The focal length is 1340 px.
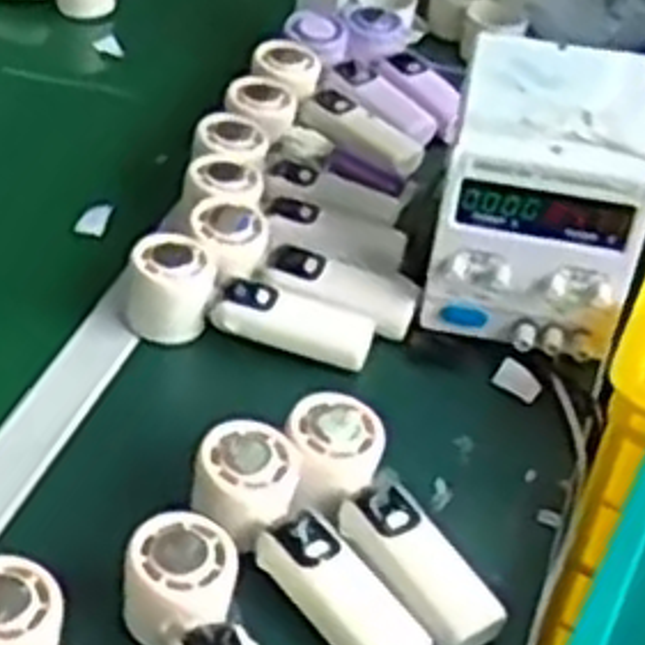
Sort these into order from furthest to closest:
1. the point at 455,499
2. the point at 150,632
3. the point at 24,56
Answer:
the point at 24,56 → the point at 455,499 → the point at 150,632

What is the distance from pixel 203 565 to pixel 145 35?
67.4 cm

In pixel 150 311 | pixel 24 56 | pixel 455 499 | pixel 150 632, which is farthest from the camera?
pixel 24 56

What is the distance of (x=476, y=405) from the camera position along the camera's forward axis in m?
0.892

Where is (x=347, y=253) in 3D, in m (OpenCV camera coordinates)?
(0.018, -0.049, 0.958)

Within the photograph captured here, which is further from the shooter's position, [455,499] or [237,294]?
[237,294]

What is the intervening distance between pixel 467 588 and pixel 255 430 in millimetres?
145

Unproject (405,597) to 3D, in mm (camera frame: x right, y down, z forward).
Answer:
(44, 148, 726)

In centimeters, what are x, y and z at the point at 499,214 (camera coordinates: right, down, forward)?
(11.1, -6.8, 86.3)

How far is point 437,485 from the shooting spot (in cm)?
81.4

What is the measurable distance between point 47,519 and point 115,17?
627 millimetres

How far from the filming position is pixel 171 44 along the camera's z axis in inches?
47.16

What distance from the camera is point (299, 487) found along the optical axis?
75.8 cm

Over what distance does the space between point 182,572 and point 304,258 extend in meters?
0.312

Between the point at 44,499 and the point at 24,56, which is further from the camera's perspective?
the point at 24,56

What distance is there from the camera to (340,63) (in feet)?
3.812

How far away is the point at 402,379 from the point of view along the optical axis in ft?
2.922

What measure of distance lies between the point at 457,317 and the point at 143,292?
0.213 m

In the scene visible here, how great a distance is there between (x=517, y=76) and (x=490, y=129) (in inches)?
2.75

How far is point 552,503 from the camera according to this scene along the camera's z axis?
828mm

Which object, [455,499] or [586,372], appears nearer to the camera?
[455,499]

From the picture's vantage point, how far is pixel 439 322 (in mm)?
926

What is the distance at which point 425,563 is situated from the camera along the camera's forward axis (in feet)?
2.428
